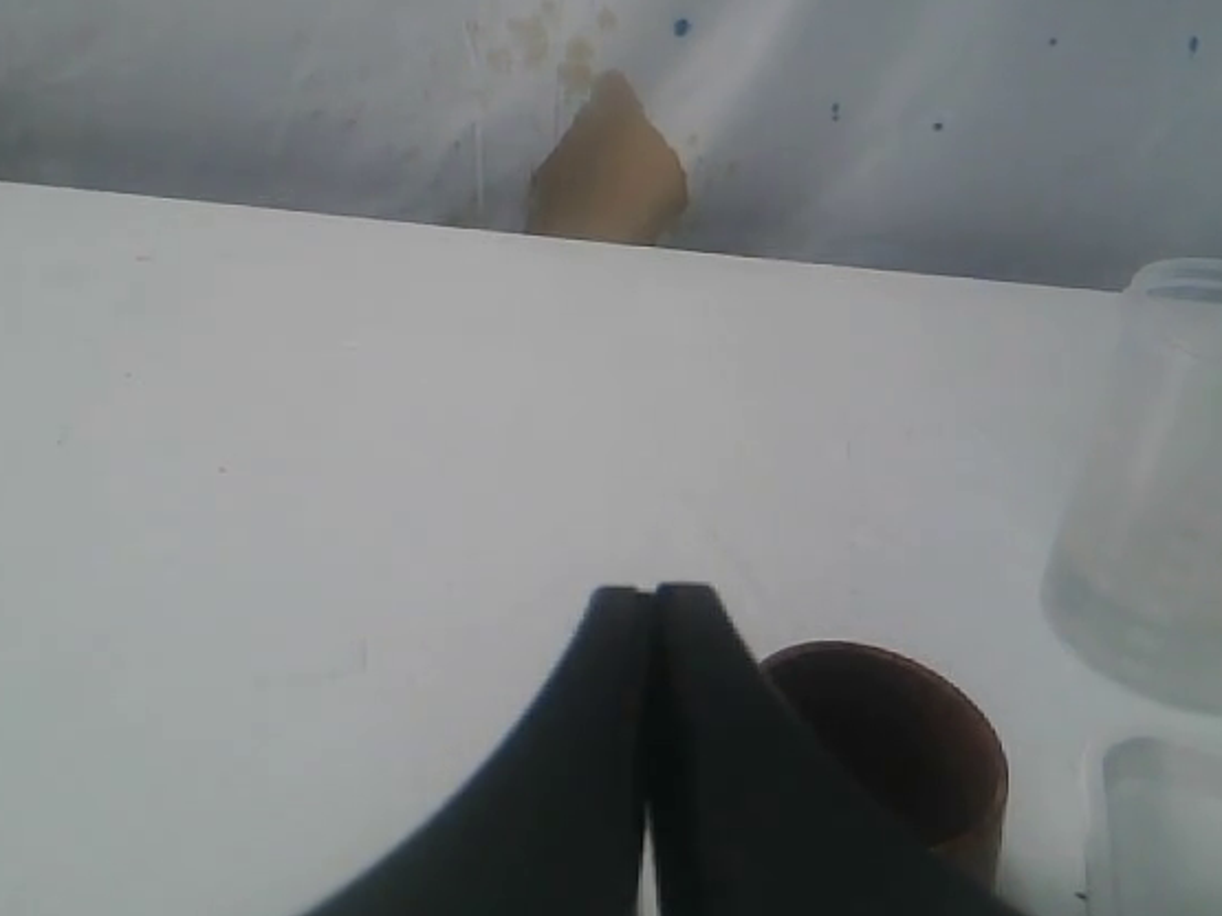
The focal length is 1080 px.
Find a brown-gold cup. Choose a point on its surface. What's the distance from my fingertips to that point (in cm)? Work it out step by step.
Where the fingertips would meet: pixel (649, 646), depth ~ 12.0 cm
Brown-gold cup: pixel (903, 736), depth ~ 28.4 cm
Forward = object depth - fingertip depth = 28.4 - 12.0 = 16.4 cm
Right of the fingertips ~ 6.8 cm
Down from the fingertips ~ 6.7 cm
Straight-line distance = sqrt(forward**2 + right**2 + down**2) = sqrt(16.4**2 + 6.8**2 + 6.7**2) = 19.0 cm
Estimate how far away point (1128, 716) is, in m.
0.388
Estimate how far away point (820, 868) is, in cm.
6.6
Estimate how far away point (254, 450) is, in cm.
47.1
